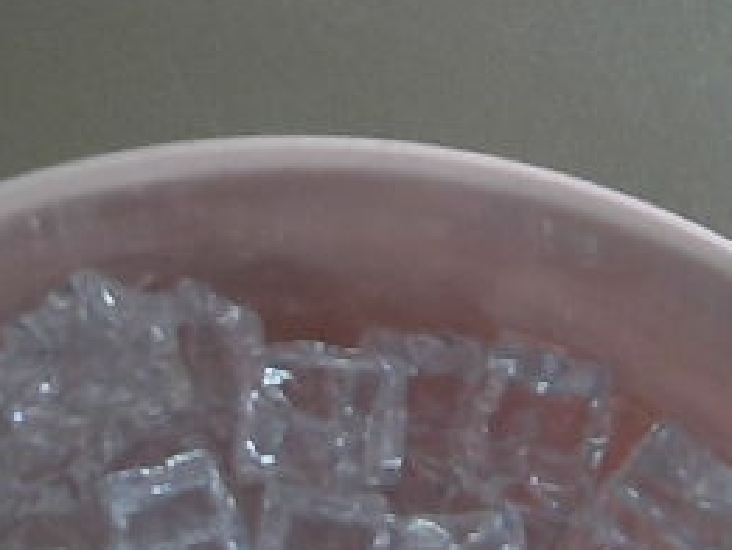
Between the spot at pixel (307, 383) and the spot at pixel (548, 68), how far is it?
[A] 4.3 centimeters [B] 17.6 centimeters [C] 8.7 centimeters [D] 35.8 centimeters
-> [C] 8.7 centimeters
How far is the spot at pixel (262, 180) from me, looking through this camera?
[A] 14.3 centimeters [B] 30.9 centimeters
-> [A] 14.3 centimeters
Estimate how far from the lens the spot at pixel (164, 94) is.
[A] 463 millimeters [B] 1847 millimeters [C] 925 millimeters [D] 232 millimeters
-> [D] 232 millimeters
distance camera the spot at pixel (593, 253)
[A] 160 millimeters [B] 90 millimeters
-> [A] 160 millimeters
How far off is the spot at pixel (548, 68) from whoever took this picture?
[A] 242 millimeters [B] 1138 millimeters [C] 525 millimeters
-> [A] 242 millimeters
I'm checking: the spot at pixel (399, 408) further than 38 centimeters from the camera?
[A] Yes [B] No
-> [B] No
